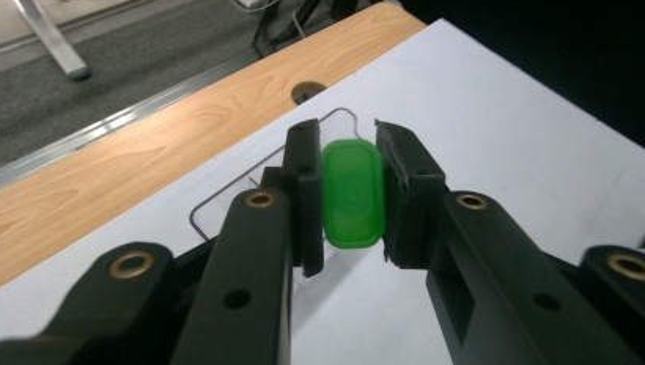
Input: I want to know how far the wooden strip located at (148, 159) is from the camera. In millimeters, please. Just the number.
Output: 332
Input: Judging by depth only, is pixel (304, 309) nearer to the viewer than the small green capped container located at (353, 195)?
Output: No
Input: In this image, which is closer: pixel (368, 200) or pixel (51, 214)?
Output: pixel (368, 200)
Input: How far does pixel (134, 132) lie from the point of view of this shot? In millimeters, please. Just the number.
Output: 345
